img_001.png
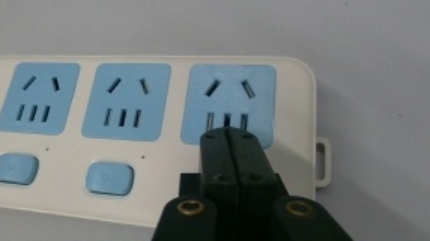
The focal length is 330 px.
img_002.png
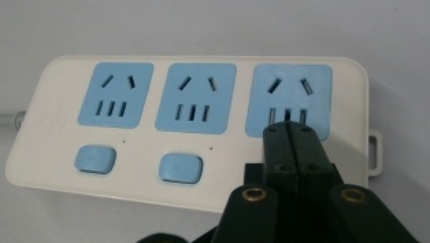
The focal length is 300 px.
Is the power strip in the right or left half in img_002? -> Left
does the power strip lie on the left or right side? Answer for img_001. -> Left
